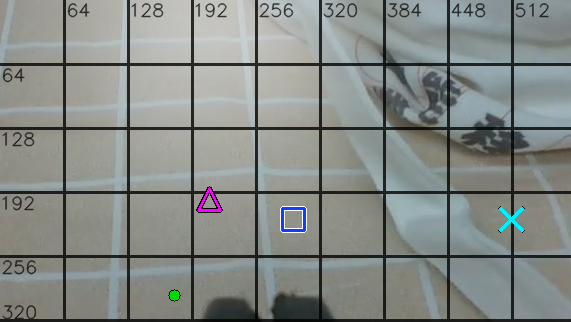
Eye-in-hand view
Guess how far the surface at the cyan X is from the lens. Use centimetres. 31.7
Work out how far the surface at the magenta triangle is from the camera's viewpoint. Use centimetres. 31.9
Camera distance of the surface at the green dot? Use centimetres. 29.2
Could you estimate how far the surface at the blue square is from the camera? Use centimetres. 31.4
